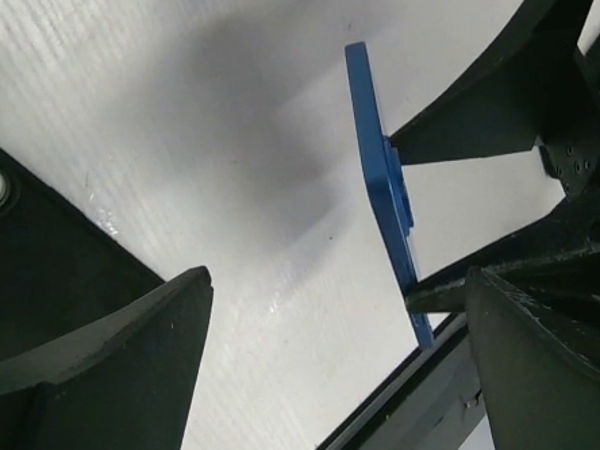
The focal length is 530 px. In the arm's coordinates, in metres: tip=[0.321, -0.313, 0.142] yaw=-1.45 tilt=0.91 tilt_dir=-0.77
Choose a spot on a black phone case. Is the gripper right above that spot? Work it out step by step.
Black phone case: pixel (7, 277)
Spot straight below the gripper: (137, 185)
Gap right in the picture: about -0.056 m
Gap up in the picture: about -0.025 m
Picture right, in the arm's axes = (cos(yaw), sin(yaw)) = (cos(-1.45), sin(-1.45)) = (0.121, -0.993)
Picture up, in the arm's axes = (-sin(yaw), cos(yaw)) = (0.993, 0.121)
Move = gap right * picture right + gap up * picture up = -0.056 * (0.121, -0.993) + (-0.025) * (0.993, 0.121) = (-0.032, 0.053) m
New position = tip + move = (0.321, -0.313) + (-0.032, 0.053) = (0.289, -0.260) m
Length of the move = sqrt((-0.032)^2 + 0.053^2) = 0.062 m
Lined up (within 0.02 m)? 0.062 >= 0.02, so no
